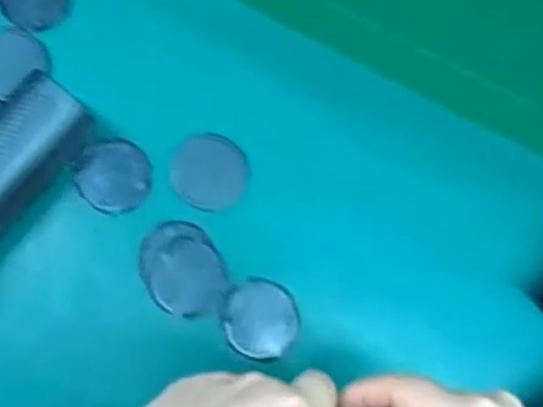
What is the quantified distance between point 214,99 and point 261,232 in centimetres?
10.3

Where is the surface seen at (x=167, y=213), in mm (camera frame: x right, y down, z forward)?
(-70, 6, 513)

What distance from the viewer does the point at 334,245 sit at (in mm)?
535

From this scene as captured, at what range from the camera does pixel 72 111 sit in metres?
0.480

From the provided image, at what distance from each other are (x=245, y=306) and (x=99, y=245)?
10.6 cm

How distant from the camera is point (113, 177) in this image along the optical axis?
0.518 metres

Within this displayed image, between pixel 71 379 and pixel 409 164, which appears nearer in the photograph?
pixel 71 379

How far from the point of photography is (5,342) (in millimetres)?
494

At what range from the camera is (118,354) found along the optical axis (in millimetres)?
498

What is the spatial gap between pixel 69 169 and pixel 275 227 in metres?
0.146

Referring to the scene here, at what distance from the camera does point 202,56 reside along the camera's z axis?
21.89 inches

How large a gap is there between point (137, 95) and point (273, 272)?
15.7 cm

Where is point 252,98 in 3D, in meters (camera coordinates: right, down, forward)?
(-0.014, -0.077, 0.557)

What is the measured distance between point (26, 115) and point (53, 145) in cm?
2.6

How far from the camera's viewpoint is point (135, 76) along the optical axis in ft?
1.778

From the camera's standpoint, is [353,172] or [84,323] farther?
[353,172]

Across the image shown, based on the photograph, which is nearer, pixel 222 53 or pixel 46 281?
pixel 46 281

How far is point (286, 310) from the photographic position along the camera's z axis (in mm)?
511

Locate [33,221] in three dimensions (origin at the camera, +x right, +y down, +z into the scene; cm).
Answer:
(-16.0, 1.2, 50.7)

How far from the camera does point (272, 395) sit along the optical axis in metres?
0.351

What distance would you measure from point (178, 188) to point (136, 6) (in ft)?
0.465
